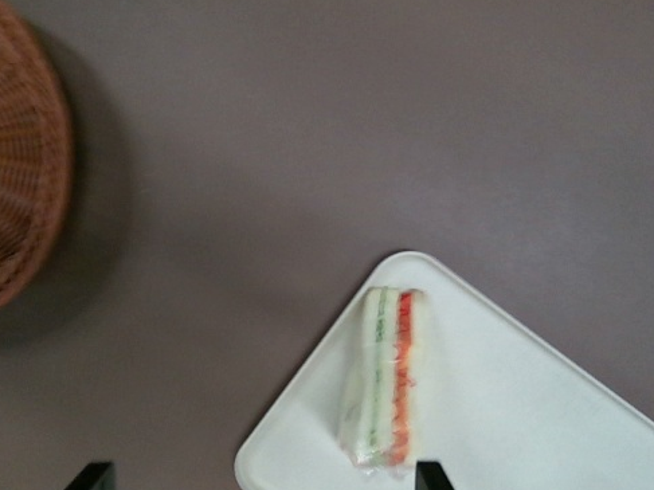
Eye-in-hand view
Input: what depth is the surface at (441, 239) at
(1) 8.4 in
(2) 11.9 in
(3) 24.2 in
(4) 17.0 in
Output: 4
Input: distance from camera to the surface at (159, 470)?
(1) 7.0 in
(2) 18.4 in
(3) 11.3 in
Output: 2
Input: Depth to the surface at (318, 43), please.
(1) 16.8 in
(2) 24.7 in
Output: 1
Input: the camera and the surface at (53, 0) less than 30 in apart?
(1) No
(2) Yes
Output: 2
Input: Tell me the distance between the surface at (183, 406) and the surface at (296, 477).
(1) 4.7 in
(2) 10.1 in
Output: 1
